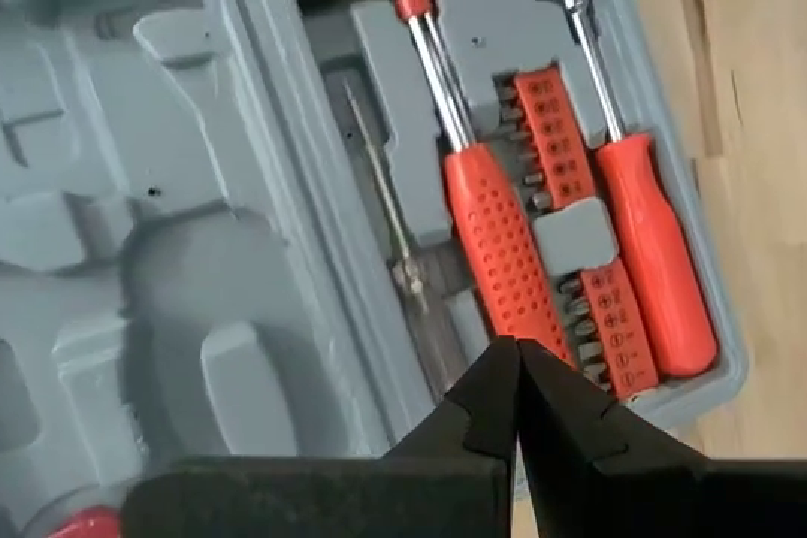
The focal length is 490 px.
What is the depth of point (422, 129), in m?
0.160
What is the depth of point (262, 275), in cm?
15.7
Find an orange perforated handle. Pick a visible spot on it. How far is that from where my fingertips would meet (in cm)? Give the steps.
Where the fingertips would meet: at (512, 359), depth ≈ 11.0 cm
Orange perforated handle: at (484, 203), depth ≈ 16.2 cm
Forward = object depth − fingertip depth = 16.2 − 11.0 = 5.2 cm
Right of the fingertips ≈ -0.4 cm
Down from the fingertips ≈ -4.3 cm
Total distance = √(forward² + right² + down²) = √(5.2² + (-0.4)² + (-4.3)²) = 6.8 cm
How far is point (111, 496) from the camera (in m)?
0.143
